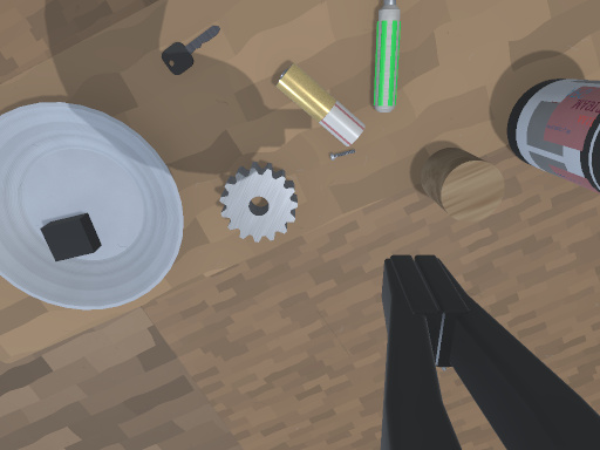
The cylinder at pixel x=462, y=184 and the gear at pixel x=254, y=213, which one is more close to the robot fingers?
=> The cylinder.
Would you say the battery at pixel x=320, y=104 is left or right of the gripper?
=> Left.
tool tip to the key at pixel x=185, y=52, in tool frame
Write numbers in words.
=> Left one hundred twenty-three millimetres, up seventy-one millimetres and forward two hundred two millimetres.
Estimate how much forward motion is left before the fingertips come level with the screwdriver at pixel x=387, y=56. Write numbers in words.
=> One hundred ninety-five millimetres.
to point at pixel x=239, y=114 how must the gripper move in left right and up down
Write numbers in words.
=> Left eighty-seven millimetres and up twenty-seven millimetres.
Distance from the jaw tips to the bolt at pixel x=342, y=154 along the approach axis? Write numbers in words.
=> Two hundred one millimetres.
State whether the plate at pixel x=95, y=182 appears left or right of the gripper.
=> Left.
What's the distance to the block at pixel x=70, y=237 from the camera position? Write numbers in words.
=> Three hundred forty-eight millimetres.
